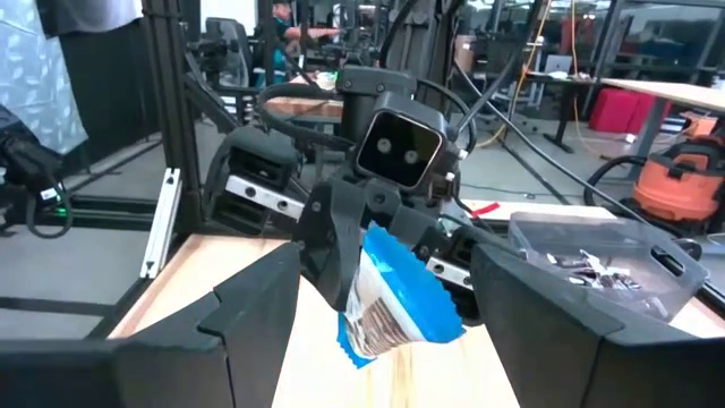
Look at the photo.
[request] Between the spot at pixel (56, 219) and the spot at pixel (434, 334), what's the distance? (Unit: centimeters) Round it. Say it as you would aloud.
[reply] Seventy centimetres.
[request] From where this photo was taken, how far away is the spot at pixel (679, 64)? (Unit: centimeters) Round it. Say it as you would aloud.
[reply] Four hundred twenty-five centimetres.
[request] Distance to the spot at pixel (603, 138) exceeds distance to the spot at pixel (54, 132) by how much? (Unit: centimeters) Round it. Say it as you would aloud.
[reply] One hundred seventy centimetres.
